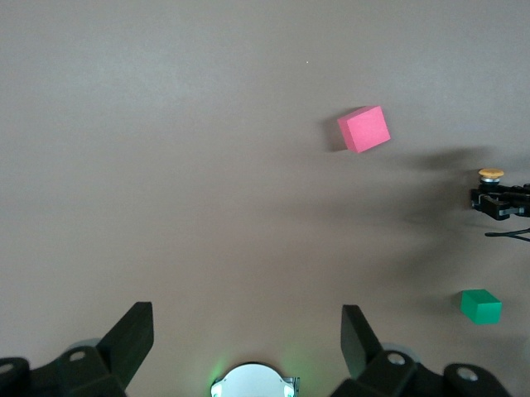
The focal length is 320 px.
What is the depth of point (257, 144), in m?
0.587
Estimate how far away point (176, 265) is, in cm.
64.9
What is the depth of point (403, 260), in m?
0.664
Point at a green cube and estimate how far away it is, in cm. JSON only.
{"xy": [481, 306], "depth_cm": 64.1}
